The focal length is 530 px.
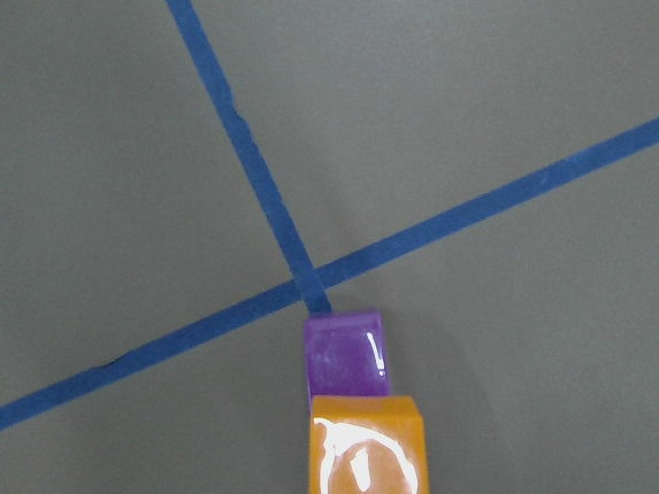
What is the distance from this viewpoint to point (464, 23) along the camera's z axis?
23.0cm

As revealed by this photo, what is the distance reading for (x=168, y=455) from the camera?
236mm

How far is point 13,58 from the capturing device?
240mm

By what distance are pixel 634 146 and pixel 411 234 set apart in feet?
0.330

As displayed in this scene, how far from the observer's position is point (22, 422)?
0.239m

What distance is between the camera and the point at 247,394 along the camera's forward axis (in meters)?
0.234

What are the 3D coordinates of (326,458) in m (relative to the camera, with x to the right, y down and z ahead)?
(-0.001, 0.061, 0.153)

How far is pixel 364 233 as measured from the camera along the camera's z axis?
23.1 centimetres

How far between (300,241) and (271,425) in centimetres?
8.2

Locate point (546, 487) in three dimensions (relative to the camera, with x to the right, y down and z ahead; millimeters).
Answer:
(92, 102, 226)

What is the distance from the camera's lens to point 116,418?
9.33 inches

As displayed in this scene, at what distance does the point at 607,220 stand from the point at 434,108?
0.087 metres

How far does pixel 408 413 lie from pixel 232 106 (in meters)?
0.151

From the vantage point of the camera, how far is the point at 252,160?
234 millimetres
